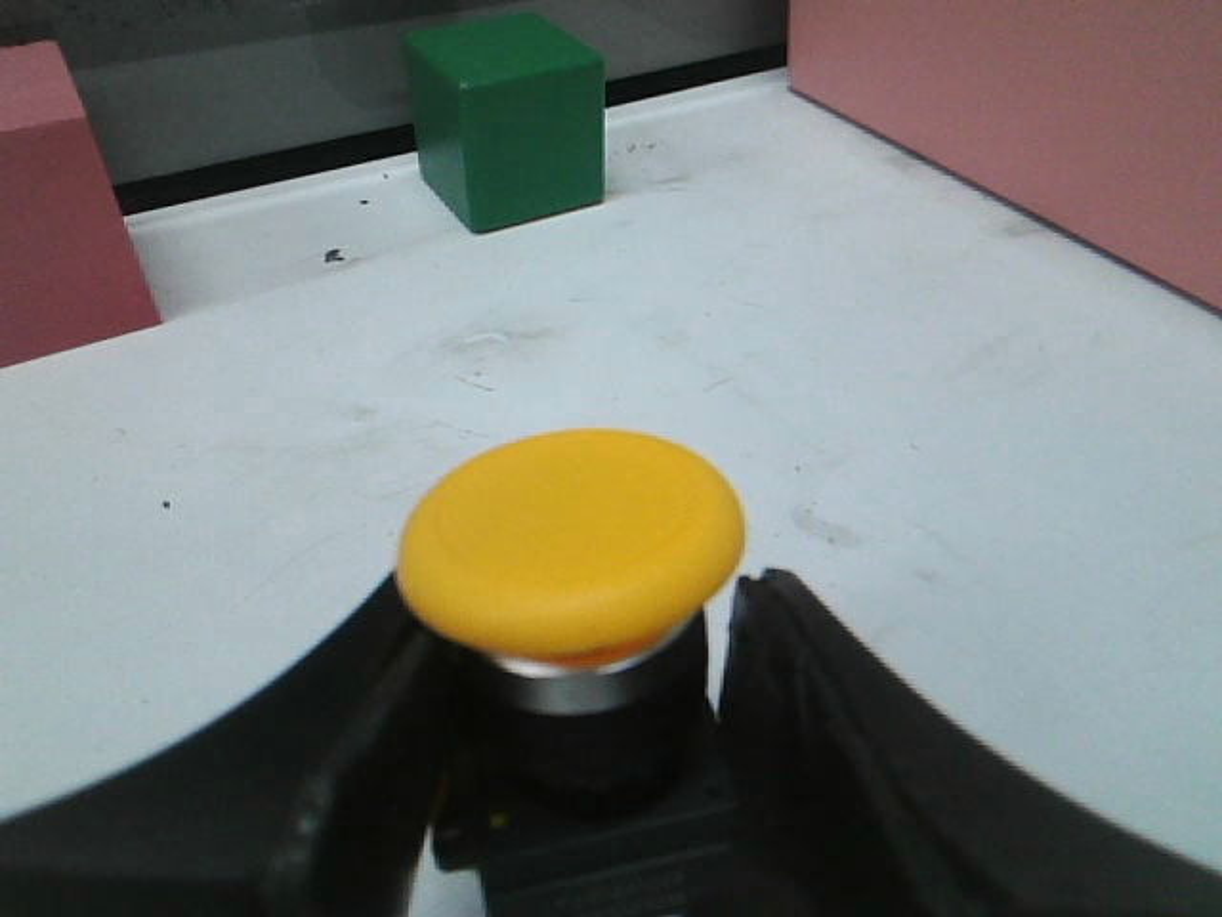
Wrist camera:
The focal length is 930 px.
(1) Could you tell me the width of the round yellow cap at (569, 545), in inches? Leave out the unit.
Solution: 1.4
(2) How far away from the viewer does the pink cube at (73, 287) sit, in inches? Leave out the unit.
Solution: 9.7
